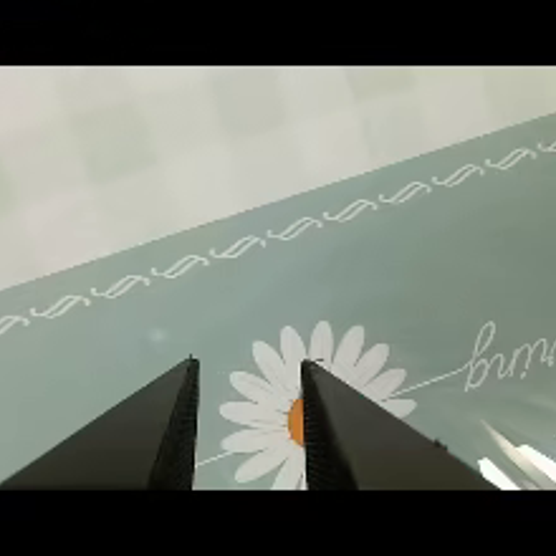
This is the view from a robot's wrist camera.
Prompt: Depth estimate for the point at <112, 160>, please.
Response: Roughly 0.329m from the viewpoint.

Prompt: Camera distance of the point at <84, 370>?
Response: 0.333m, roughly.

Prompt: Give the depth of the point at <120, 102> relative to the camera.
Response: The camera is 0.328m from the point at <120, 102>.

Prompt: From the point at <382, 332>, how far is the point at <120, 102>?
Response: Around 0.198m.

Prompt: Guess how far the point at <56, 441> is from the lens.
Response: Depth: 0.334m.

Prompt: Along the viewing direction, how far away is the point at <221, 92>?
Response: The depth is 0.337m.

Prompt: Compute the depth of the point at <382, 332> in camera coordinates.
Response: That's 0.361m.

